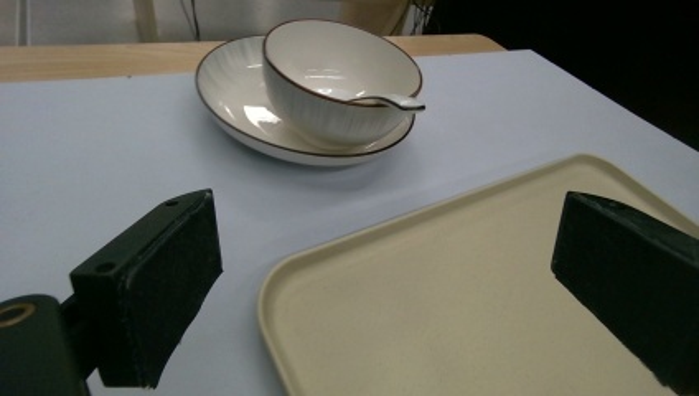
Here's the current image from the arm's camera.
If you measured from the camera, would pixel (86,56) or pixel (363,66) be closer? pixel (363,66)
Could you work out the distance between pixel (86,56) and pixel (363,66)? 0.273 m
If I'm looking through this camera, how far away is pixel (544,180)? 0.330 m
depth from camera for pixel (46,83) 0.275 m
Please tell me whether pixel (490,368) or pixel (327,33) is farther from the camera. pixel (327,33)
